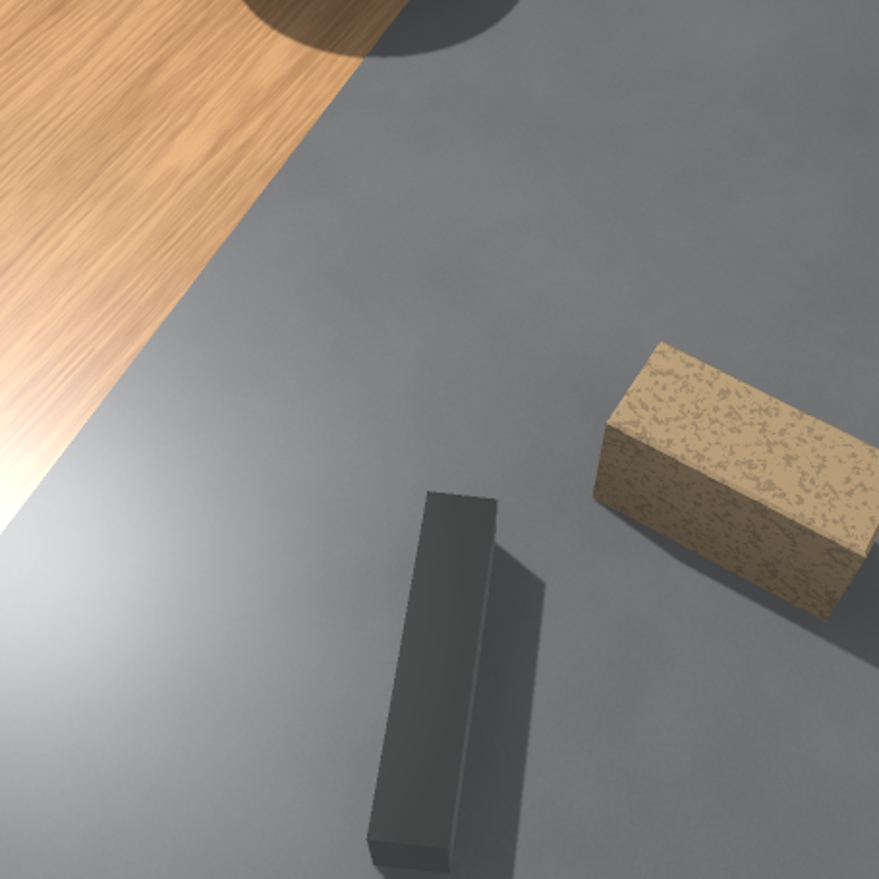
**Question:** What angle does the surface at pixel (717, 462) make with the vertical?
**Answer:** 89°

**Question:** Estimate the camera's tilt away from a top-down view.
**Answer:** 31°

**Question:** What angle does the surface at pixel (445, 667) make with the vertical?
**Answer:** 90°

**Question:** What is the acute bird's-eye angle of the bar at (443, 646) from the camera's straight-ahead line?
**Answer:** 10°

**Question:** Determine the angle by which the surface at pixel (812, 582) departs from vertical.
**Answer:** 0°

